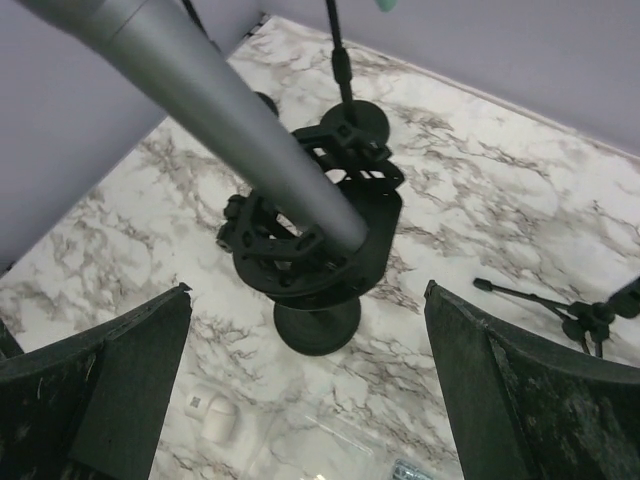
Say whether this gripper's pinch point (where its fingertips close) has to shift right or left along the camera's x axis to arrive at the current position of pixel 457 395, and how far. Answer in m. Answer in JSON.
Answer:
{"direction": "right", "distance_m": 0.046}

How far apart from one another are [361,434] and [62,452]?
40.4cm

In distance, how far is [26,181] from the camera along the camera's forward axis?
611 millimetres

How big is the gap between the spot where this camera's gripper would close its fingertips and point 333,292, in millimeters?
54

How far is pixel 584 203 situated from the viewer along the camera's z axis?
19.25 inches

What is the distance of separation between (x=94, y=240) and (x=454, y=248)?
54.1cm

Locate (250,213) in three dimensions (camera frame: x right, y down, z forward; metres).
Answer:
(-0.038, -0.015, 0.207)

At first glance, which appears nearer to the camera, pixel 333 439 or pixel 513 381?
pixel 513 381

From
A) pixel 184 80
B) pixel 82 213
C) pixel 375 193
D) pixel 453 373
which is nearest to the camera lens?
pixel 453 373

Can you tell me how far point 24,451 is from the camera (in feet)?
0.219

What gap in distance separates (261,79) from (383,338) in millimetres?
495

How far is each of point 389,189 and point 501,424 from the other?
15.7cm

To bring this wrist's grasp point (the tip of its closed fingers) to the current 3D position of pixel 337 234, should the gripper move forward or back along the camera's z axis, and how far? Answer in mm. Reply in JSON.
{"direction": "forward", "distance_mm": 53}

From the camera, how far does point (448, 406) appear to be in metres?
0.124

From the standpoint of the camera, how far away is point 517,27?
0.485 metres

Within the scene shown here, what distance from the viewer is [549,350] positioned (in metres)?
0.084

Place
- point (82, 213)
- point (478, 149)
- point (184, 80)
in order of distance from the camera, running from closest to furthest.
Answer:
1. point (184, 80)
2. point (478, 149)
3. point (82, 213)

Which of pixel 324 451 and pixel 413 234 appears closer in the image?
pixel 324 451

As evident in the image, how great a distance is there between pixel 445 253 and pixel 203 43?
0.411 m

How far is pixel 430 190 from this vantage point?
53.8 centimetres

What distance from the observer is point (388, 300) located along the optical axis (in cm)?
48.6

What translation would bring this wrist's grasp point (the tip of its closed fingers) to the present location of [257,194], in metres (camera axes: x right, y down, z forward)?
(-0.029, -0.045, 0.061)

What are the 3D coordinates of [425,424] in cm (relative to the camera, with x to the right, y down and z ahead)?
(11.1, 19.7, 42.2)

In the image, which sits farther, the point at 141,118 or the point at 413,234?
the point at 141,118

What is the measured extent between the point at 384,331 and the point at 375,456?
5.31 inches

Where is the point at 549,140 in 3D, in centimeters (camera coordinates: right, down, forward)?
(31.2, -14.0, 53.6)

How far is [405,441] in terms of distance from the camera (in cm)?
41.9
